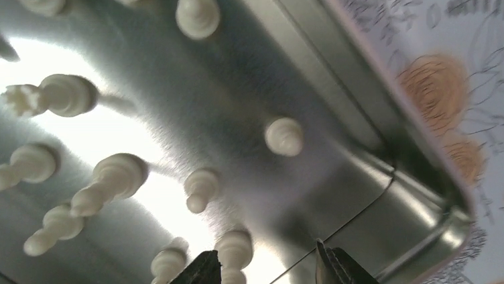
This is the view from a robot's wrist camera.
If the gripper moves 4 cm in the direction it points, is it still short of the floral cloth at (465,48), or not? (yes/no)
Yes
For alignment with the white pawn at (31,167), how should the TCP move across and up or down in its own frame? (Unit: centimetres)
9.8 cm left; 2.1 cm up
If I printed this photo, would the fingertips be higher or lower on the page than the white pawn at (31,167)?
Lower
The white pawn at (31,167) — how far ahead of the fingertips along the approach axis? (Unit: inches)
1.1 in
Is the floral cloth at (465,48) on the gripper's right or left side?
Right
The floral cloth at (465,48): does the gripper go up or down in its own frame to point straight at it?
Up
